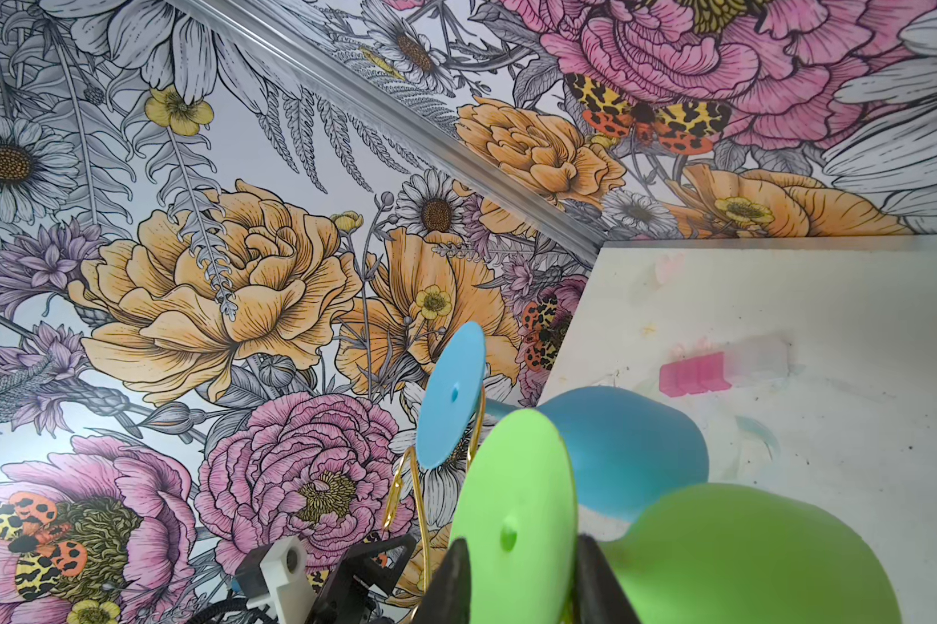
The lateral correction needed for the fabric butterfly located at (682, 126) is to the right.
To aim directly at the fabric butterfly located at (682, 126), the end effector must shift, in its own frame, up.
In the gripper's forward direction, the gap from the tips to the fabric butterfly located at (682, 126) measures 354 mm.
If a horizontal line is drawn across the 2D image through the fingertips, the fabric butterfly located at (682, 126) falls above it.
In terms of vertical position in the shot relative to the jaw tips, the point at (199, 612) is further down.
